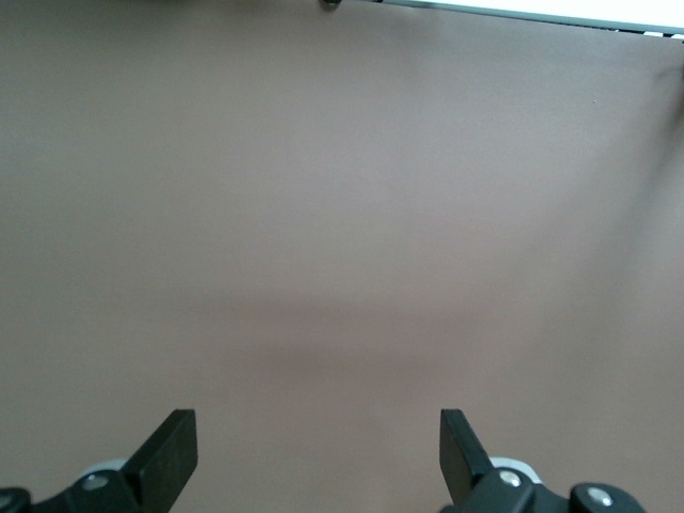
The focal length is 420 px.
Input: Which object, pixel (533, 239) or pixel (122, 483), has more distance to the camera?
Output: pixel (533, 239)
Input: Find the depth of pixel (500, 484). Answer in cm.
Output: about 10 cm
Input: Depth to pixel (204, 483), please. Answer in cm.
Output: about 66 cm
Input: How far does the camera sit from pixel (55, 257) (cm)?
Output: about 62 cm
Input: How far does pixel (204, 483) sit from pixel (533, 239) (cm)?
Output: about 64 cm
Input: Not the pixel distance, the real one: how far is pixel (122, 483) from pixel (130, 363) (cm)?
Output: about 61 cm
